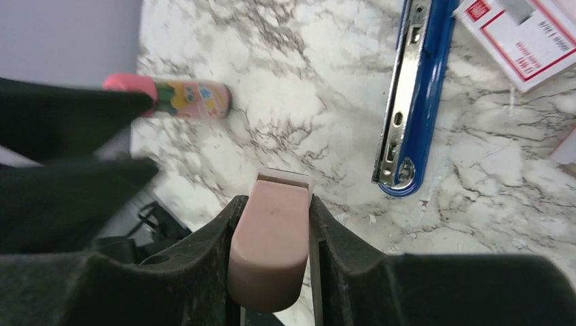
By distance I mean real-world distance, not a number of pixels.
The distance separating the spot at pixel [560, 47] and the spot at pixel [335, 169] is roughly 7 in.
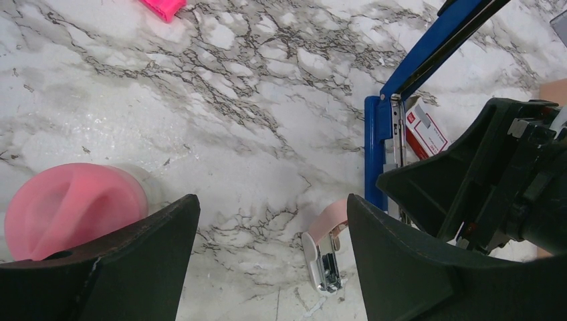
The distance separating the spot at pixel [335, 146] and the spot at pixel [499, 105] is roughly 6 in.
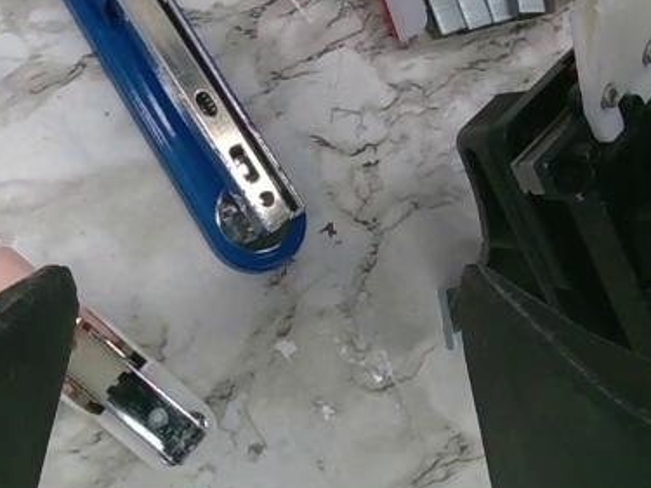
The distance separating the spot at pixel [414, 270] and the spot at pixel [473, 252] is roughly 1 in.
